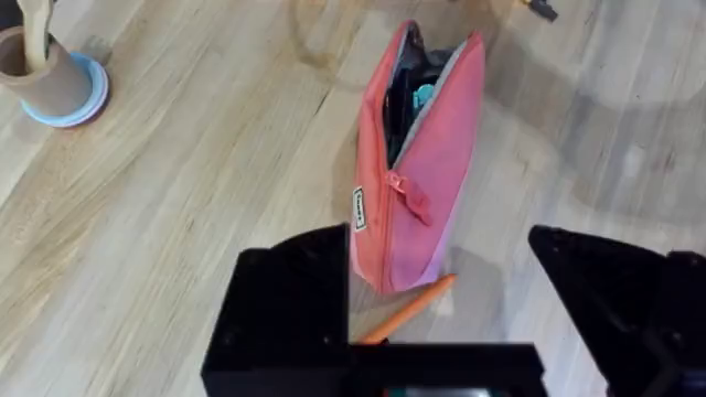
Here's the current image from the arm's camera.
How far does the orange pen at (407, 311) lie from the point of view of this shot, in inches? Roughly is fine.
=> 14 in.
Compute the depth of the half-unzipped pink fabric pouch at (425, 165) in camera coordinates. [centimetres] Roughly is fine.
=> 31 cm.
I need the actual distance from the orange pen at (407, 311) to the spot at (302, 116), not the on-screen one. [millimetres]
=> 213 mm.
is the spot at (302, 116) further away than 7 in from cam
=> Yes.
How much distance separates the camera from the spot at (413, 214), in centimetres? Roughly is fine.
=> 31 cm.
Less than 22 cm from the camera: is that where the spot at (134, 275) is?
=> No.
